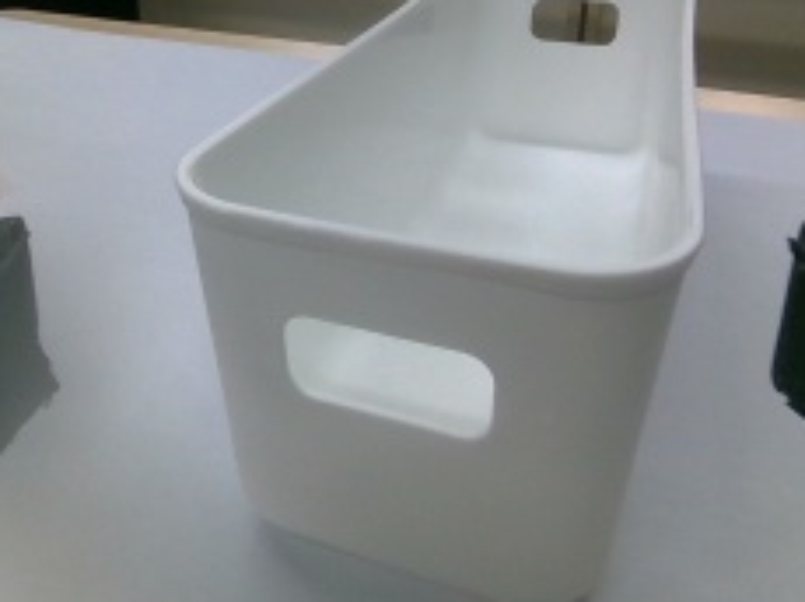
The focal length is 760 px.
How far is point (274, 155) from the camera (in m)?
0.192
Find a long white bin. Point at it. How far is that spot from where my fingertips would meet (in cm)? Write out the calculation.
Where the fingertips would meet: pixel (394, 248), depth ≈ 11.2 cm
Long white bin: pixel (446, 201), depth ≈ 33.8 cm
Forward = object depth - fingertip depth = 33.8 - 11.2 = 22.6 cm
Right of the fingertips ≈ 4.1 cm
Down from the fingertips ≈ -0.4 cm
Straight-line distance = sqrt(forward^2 + right^2 + down^2) = sqrt(22.6^2 + 4.1^2 + (-0.4)^2) = 23.0 cm
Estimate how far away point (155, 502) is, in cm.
20.2
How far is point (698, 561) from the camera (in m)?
0.185
